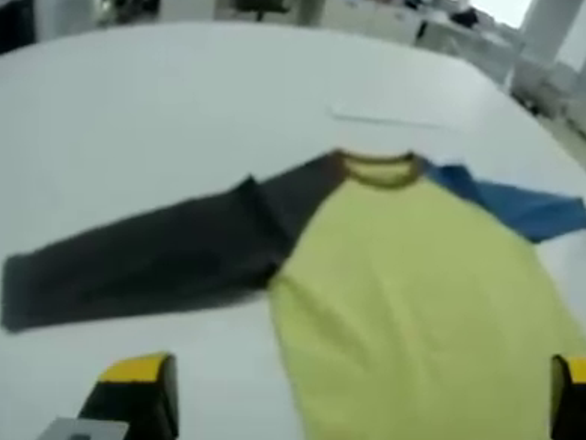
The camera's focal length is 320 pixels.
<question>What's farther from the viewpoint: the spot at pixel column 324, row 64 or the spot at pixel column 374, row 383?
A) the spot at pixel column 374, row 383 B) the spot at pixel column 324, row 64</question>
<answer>B</answer>
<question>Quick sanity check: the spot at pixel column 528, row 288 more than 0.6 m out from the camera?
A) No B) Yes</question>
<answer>A</answer>
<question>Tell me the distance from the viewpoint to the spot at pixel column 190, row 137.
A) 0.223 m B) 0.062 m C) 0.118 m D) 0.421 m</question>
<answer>D</answer>
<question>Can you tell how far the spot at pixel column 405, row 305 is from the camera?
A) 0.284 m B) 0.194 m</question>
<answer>A</answer>
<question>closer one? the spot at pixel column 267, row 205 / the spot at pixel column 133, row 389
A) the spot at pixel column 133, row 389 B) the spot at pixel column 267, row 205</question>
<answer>A</answer>
